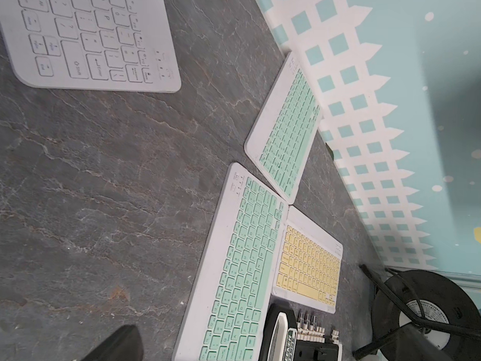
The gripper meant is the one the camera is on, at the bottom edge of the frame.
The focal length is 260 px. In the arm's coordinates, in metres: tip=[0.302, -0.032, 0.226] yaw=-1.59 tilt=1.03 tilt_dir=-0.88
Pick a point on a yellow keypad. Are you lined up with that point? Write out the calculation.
Yellow keypad: pixel (308, 270)
Spot straight below the gripper: (73, 277)
Gap right in the picture ≈ 0.388 m
Gap up in the picture ≈ -0.039 m (measured parallel to the ground, though from here the point appears above the landing spot)
Picture right, in the arm's axes = (cos(yaw), sin(yaw)) = (cos(-1.59), sin(-1.59)) = (-0.019, -1.000)
Picture up, in the arm's axes = (-sin(yaw), cos(yaw)) = (1.000, -0.019)
Move = gap right × picture right + gap up × picture up = 0.388 × (-0.019, -1.000) + (-0.039) × (1.000, -0.019) = (-0.046, -0.387) m
New position = tip + move = (0.302, -0.032) + (-0.046, -0.387) = (0.256, -0.419) m
Length of the move = √((-0.046)² + (-0.387)²) = 0.390 m
Lined up (within 0.02 m)? 0.390 ≥ 0.02, so no
